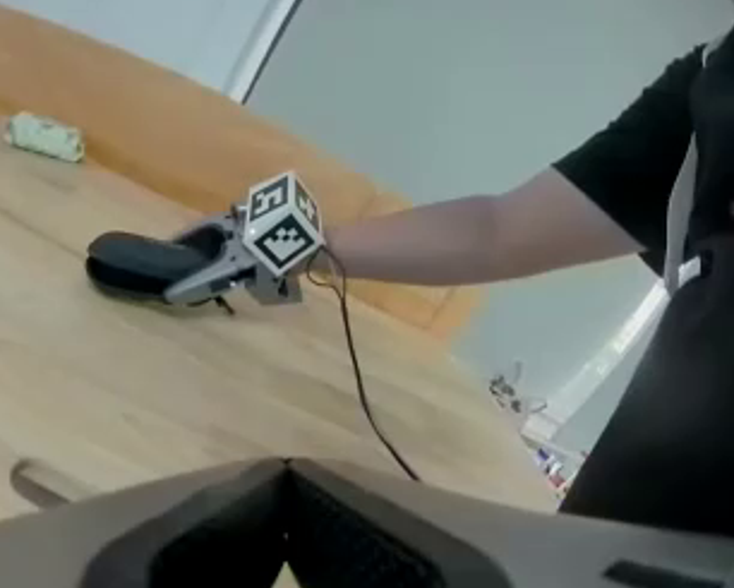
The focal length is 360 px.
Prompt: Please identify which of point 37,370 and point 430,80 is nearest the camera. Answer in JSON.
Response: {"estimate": "point 37,370"}

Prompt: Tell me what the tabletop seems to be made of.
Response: Light-coloured wood

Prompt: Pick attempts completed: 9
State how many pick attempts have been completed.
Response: 9 pick attempts have been completed.

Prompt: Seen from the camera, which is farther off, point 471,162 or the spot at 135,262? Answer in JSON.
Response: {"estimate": "point 471,162"}

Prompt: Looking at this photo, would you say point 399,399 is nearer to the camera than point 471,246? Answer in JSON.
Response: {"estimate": false}

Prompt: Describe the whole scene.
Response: A person in dark clothing reaches over a light wooden table with a grey and black gripper device that has a cube of black-and-white markers mounted on it. A black cable hangs from the device, and a pale green object sits further back on the table. The view is tilted, with the jaws of another gripper along the bottom edge.

